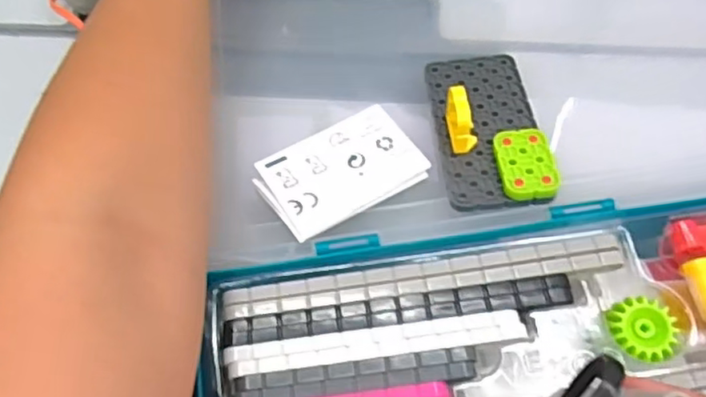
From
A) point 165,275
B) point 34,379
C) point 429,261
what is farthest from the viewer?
point 429,261

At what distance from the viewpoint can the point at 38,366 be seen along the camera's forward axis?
0.559ft

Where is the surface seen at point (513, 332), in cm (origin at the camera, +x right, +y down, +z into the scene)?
(6.7, 5.6, 26.8)

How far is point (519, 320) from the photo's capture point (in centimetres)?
27.0

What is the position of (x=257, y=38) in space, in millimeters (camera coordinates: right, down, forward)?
(-59, -99, 384)

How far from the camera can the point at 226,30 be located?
0.382m

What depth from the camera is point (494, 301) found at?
27.1 centimetres

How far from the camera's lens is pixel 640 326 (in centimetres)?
27.1

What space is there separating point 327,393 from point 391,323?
0.039 m

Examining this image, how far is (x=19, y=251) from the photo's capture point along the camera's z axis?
19.7 centimetres

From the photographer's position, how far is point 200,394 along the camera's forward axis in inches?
9.86

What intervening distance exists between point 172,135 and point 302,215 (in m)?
0.072

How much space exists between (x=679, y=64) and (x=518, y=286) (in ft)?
0.627

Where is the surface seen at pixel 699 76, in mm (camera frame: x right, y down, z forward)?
(197, -70, 368)

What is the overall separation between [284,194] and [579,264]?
13.6cm

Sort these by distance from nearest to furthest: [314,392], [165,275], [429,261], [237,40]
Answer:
1. [165,275]
2. [314,392]
3. [429,261]
4. [237,40]

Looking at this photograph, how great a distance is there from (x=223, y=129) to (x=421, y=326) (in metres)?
0.158

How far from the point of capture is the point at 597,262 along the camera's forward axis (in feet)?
0.913

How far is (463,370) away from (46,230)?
16.9cm

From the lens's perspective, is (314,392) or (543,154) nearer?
(314,392)

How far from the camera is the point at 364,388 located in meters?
0.254

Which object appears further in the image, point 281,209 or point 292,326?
point 281,209

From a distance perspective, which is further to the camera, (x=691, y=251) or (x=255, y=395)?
(x=691, y=251)
